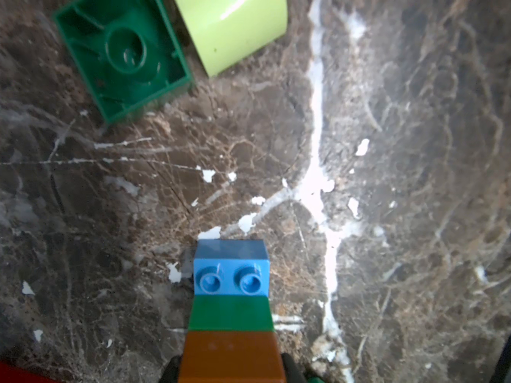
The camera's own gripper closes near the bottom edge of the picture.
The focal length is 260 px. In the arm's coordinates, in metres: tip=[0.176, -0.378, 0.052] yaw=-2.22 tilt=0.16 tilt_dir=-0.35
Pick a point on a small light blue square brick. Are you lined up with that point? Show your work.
Small light blue square brick: pixel (230, 263)
Where the gripper would land: (225, 365)
Offset right in the image ≈ 0.001 m
Offset up in the image ≈ 0.031 m
Image right, in the arm's axes = (cos(yaw), sin(yaw)) = (cos(-2.22), sin(-2.22)) = (-0.605, -0.797)
Image up, in the arm's axes = (-sin(yaw), cos(yaw)) = (0.797, -0.605)
Move = offset right × image right + offset up × image up = 0.001 × (-0.605, -0.797) + 0.031 × (0.797, -0.605) = (0.024, -0.020) m
Target = tip + move = (0.176, -0.378) + (0.024, -0.020) = (0.200, -0.398) m
Distance to move = √(0.024² + (-0.020)²) = 0.031 m
Lined up (within 0.02 m)? 0.031 ≥ 0.02, so no
